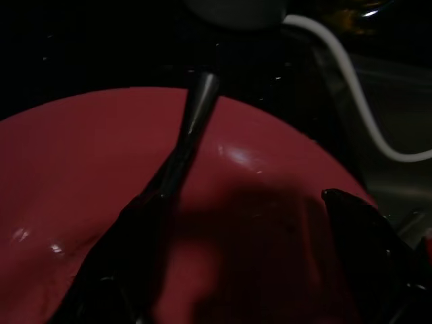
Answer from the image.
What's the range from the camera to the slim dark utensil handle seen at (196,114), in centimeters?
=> 14.3 cm
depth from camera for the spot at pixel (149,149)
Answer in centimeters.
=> 13.8 cm
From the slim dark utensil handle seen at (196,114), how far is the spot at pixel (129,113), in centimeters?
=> 3.4 cm
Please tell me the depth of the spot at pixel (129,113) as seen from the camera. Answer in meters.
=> 0.140 m
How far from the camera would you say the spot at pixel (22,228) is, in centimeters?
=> 10.5 cm
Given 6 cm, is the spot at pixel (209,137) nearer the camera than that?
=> nope
